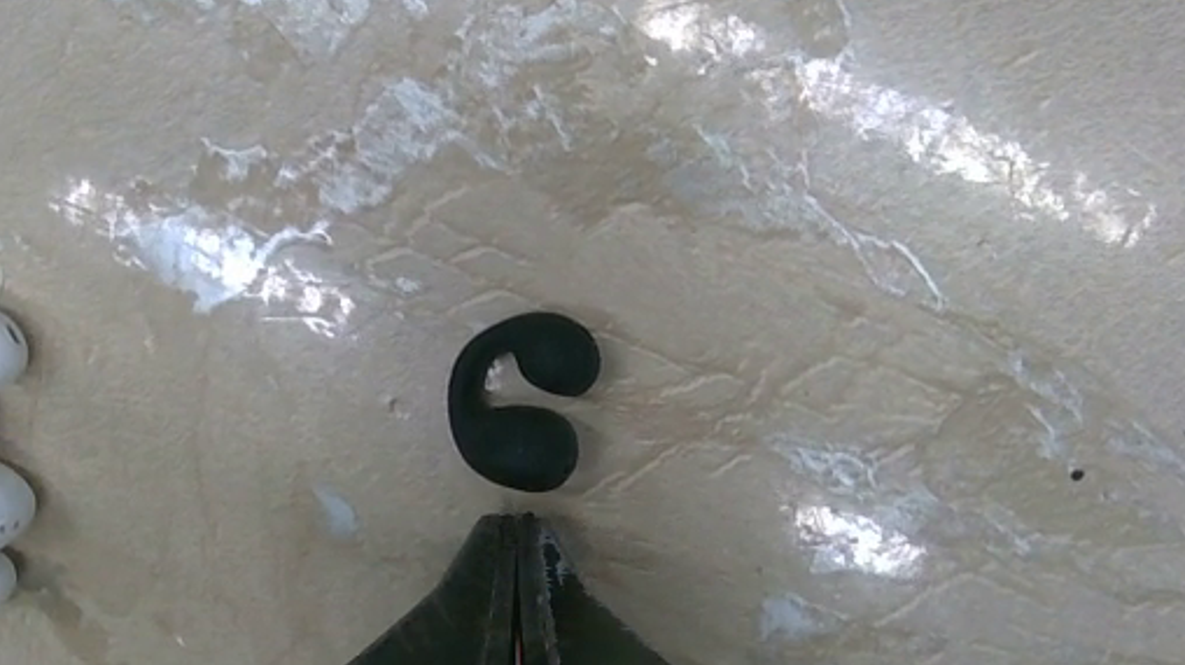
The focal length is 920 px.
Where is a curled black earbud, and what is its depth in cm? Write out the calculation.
Position in the image: (516, 446)
Edges: (497, 484), (540, 312)
Span in pixels = √((540 − 497)² + (484 − 312)²) = 177 px
Actual span ≈ 2.8 cm
Distance = focal length × actual span / span in pixels = 920 × 2.8 / 177 = 14.6 cm
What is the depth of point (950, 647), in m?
0.147
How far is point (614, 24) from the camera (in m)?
0.129
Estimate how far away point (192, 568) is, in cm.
16.2
